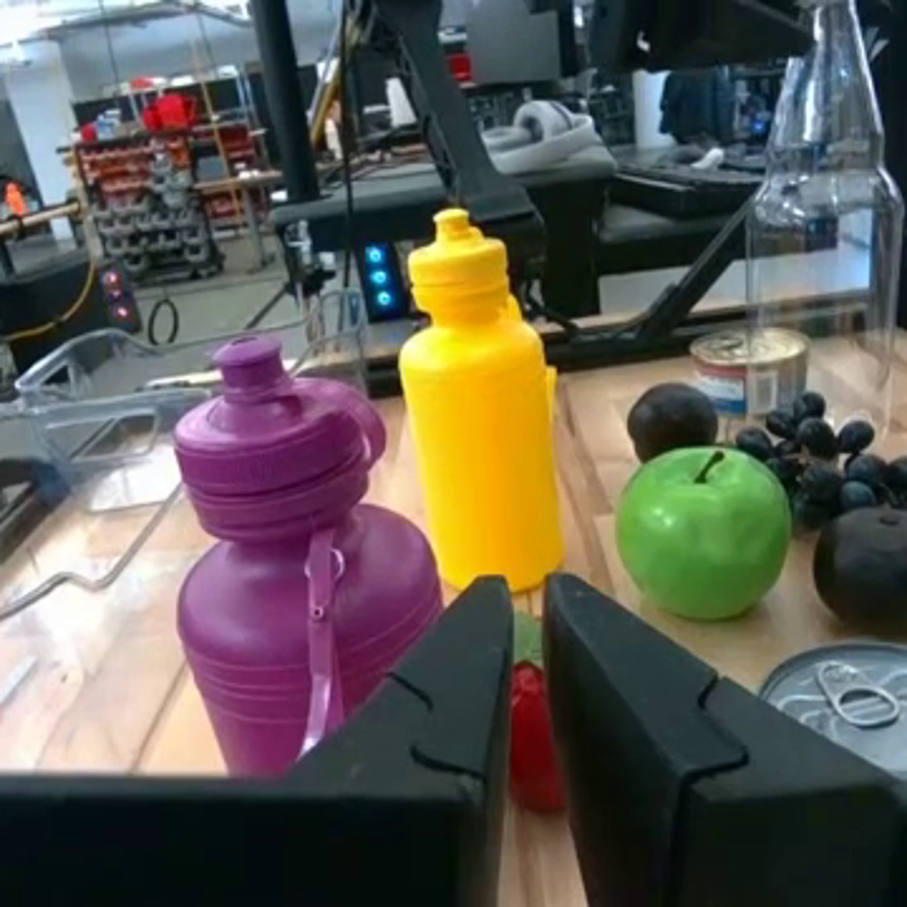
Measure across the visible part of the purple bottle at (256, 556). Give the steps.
Actual size: about 5.7 cm
Edge pixels: (183, 583), (386, 509)
Apparent size = sqrt((386 - 183)^2 + (583 - 509)^2) = 216 px
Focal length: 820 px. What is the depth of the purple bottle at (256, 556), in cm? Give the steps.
Depth = focal length * actual size / apparent size = 820 * 5.7 / 216 = 21.6 cm
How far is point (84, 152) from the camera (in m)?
4.709
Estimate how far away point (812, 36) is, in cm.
39.8
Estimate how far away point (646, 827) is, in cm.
6.8
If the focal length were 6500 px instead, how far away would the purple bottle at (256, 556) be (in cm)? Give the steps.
Depth = focal length * actual size / apparent size = 6500 * 5.7 / 216 = 171.5 cm
